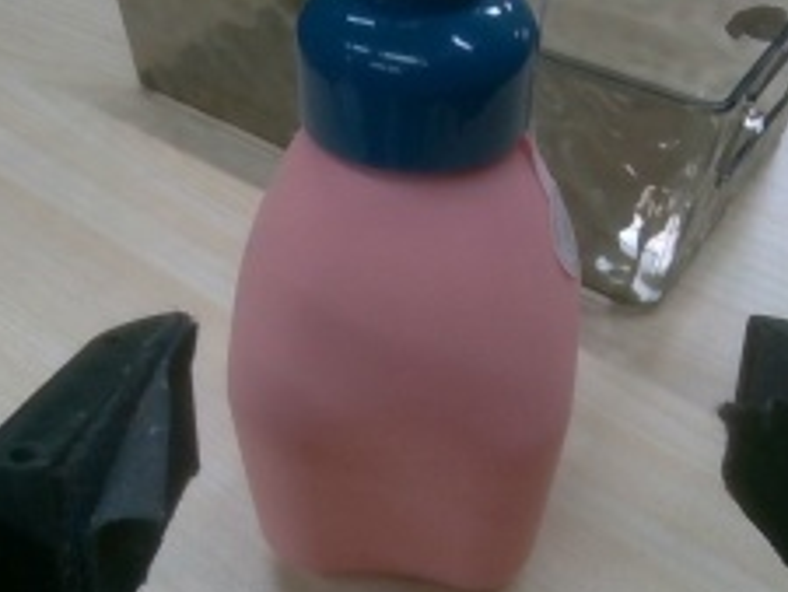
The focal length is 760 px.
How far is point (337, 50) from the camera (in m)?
0.108
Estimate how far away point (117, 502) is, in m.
0.075
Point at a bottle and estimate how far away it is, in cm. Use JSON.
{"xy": [404, 310], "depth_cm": 12.4}
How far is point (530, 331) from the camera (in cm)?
12.9
